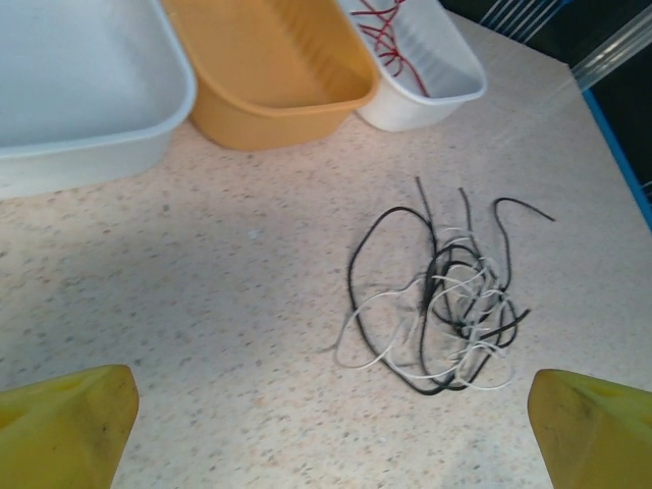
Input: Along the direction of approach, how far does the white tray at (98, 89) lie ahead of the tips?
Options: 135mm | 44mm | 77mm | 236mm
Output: 236mm
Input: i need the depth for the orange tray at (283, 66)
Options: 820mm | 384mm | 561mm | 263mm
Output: 384mm
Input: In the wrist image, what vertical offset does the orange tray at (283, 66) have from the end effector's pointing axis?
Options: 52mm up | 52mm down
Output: 52mm up
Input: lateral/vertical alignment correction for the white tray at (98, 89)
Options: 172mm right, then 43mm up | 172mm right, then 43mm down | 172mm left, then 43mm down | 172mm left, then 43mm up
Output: 172mm left, then 43mm up
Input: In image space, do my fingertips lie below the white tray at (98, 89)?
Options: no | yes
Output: yes
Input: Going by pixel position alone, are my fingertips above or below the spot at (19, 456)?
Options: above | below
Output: above
